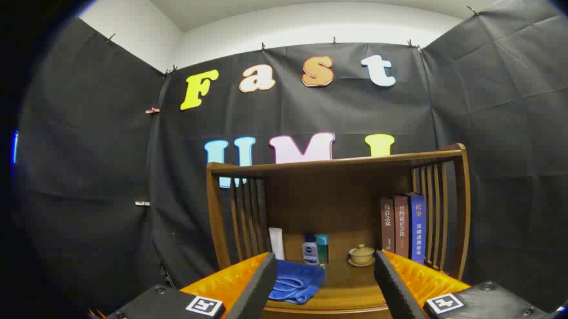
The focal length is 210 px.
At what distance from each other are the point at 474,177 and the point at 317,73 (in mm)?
1128

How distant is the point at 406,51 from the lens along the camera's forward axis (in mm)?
1147

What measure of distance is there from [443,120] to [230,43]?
1.702 meters

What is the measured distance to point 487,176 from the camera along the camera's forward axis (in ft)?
2.078

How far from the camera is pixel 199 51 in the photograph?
1.513 metres

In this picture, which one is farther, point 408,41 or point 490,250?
point 408,41

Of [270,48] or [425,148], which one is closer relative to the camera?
[425,148]

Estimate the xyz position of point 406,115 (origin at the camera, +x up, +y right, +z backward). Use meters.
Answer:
(0.307, 0.690, -1.041)

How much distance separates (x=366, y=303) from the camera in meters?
0.343

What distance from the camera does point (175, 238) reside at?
3.774ft

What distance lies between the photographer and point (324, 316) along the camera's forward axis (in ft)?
1.107

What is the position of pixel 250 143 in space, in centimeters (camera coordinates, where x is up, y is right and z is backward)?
(10.3, -18.7, -116.6)

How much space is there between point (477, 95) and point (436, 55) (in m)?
0.527

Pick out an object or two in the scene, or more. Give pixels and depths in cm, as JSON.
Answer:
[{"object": "wooden cabinet", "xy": [333, 315], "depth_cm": 33.2}, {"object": "lidded cup", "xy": [361, 254], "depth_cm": 55.9}, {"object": "folded blue towel", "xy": [296, 281], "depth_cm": 43.3}, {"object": "countertop", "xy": [346, 289], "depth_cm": 43.6}]

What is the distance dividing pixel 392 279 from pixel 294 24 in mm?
1909

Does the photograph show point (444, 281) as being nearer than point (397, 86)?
Yes

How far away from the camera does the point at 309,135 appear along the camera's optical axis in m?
1.114

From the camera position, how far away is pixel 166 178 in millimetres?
1204
